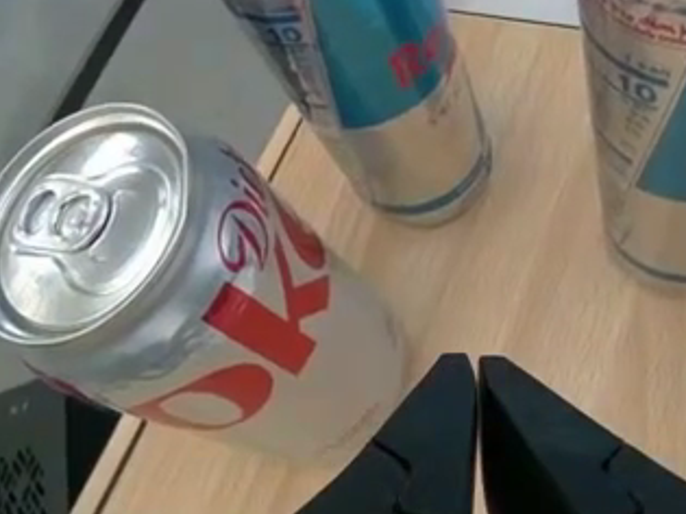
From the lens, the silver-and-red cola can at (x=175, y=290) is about 136 mm away.
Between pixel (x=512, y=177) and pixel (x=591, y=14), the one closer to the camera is pixel (x=591, y=14).
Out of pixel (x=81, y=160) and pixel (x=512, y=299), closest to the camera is pixel (x=81, y=160).
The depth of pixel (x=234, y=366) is 152 mm.
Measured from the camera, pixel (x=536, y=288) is 225 mm away.
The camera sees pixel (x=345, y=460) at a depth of 228 mm.
